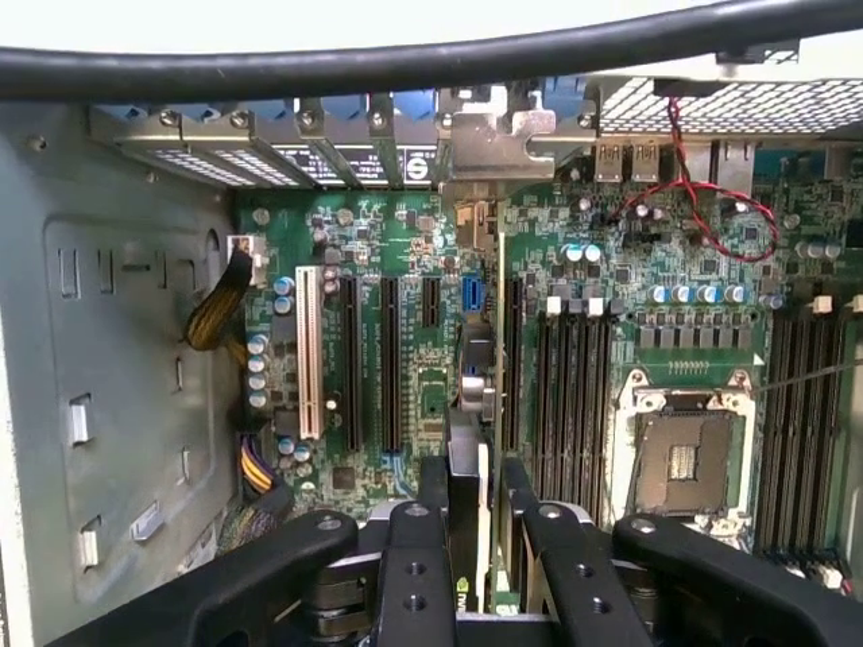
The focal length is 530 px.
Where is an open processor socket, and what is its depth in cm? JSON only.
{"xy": [681, 465], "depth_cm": 28.4}
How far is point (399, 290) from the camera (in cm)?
26.4
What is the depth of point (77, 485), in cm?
15.2
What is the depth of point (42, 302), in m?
0.137
